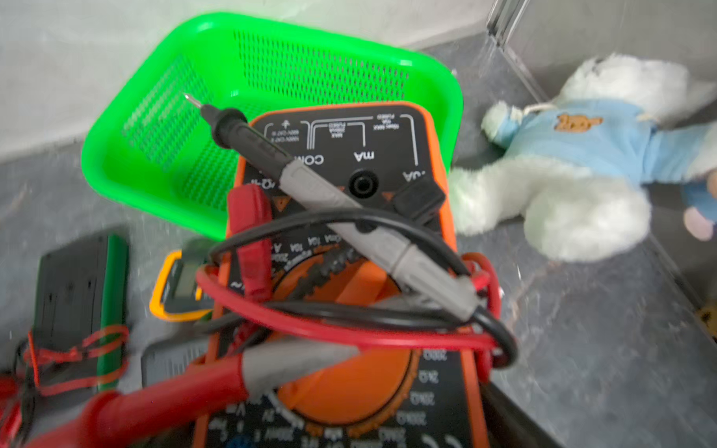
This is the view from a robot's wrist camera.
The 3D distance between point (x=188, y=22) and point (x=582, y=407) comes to 61 centimeters.
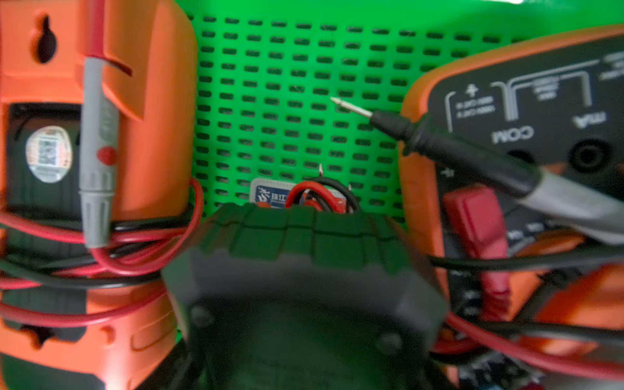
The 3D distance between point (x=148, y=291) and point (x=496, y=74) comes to 14 centimeters.
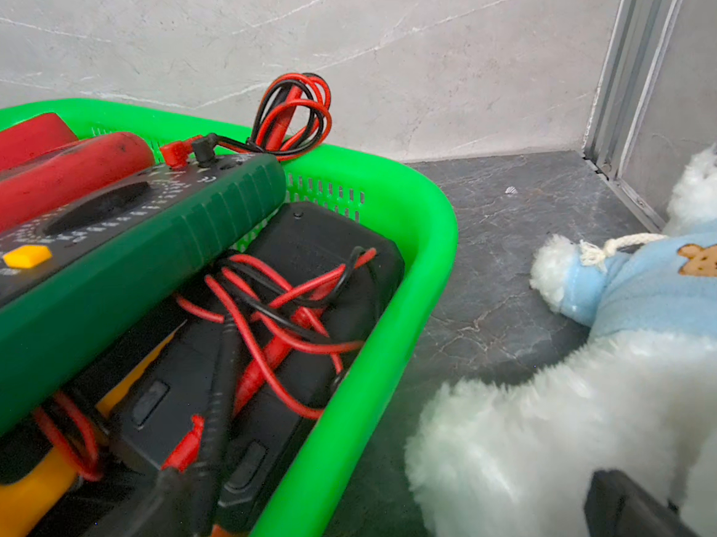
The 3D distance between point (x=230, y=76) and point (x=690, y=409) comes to 42 centimeters.
